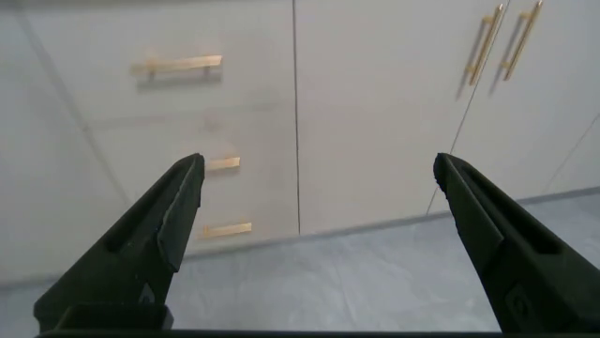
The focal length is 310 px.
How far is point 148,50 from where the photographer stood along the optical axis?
51.0cm

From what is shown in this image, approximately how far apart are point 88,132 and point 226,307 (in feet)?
1.933

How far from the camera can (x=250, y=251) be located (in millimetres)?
1005

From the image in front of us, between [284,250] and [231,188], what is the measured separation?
34.3cm

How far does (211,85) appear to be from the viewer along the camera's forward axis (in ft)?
1.892

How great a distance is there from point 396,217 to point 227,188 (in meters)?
0.591

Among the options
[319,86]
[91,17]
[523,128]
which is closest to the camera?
[91,17]

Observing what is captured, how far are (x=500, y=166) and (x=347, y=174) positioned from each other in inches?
20.84

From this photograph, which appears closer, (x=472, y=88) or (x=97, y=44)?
(x=97, y=44)

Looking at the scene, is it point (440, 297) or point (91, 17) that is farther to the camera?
point (440, 297)

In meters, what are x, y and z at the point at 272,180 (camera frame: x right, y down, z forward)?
(-0.063, 0.030, 0.780)

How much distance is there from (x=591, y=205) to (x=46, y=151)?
1.744 m

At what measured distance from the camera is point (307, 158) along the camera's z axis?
0.756 meters

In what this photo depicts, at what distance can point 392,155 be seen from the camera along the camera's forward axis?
81.8cm

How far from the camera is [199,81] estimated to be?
0.565 meters

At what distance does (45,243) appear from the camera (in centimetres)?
78.6

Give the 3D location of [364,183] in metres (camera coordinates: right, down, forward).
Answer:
(0.191, 0.041, 0.872)

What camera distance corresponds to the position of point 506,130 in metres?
0.852

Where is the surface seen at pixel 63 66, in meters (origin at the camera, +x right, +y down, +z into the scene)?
(-0.382, -0.168, 0.498)

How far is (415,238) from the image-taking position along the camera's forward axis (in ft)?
3.368

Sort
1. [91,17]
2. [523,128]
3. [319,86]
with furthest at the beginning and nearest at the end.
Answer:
[523,128]
[319,86]
[91,17]

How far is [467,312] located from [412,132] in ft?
1.797
